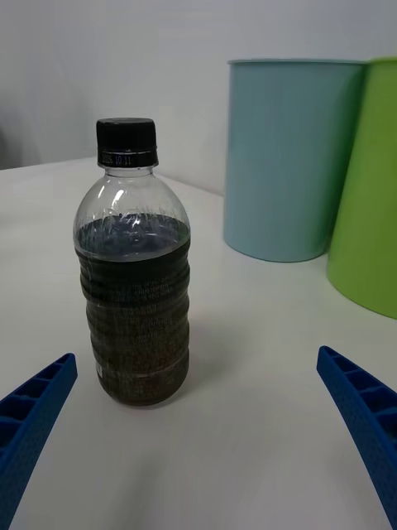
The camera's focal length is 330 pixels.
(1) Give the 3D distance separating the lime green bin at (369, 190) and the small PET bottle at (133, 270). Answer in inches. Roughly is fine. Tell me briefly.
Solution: Close to 10 inches.
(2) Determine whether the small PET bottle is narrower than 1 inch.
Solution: no
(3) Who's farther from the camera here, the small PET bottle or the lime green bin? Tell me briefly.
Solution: The lime green bin, by depth.
